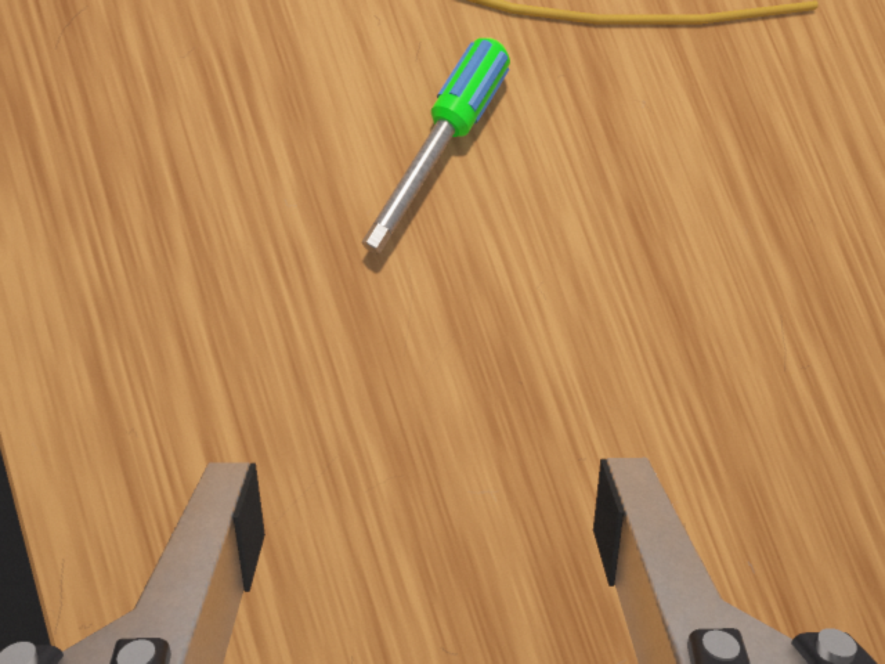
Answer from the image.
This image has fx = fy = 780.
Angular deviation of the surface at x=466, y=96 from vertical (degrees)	83°
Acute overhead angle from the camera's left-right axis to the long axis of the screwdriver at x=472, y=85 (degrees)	61°
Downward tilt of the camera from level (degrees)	75°
